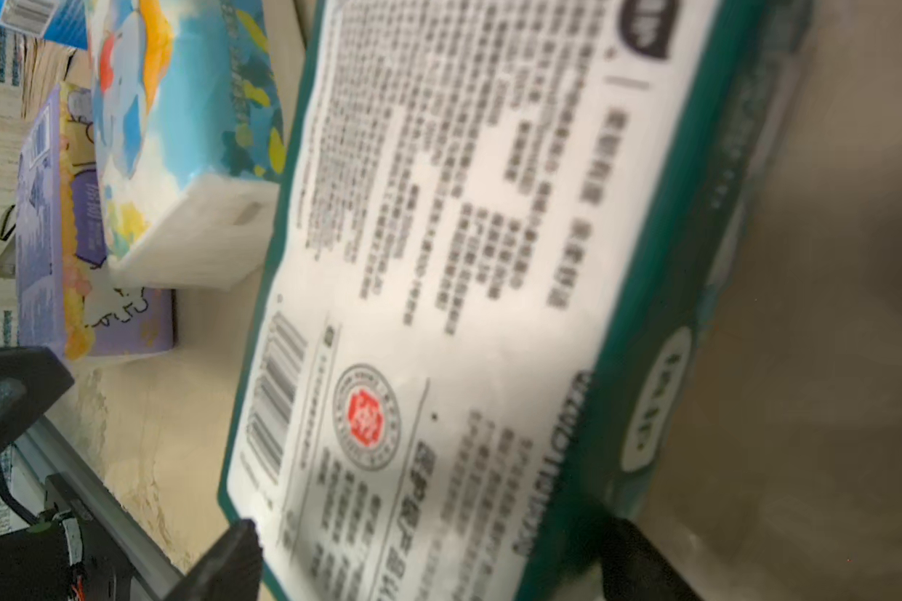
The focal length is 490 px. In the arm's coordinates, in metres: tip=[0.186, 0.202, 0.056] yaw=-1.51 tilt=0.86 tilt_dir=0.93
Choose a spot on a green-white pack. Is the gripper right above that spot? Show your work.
Green-white pack: at (544, 94)
Where the gripper would land: (435, 554)
Error right in the image ≈ 0.031 m
Error up in the image ≈ 0.073 m
Image right, in the arm's axes = (cos(yaw), sin(yaw)) = (cos(-1.51), sin(-1.51)) = (0.061, -0.998)
Image up, in the arm's axes = (-sin(yaw), cos(yaw)) = (0.998, 0.061)
Move = error right · image right + error up · image up = 0.031 · (0.061, -0.998) + 0.073 · (0.998, 0.061) = (0.075, -0.026) m
New position = tip + move = (0.186, 0.202) + (0.075, -0.026) = (0.261, 0.176) m
Length of the move = √(0.075² + (-0.026)²) = 0.079 m
Lined up (within 0.02 m)? 0.079 ≥ 0.02, so no
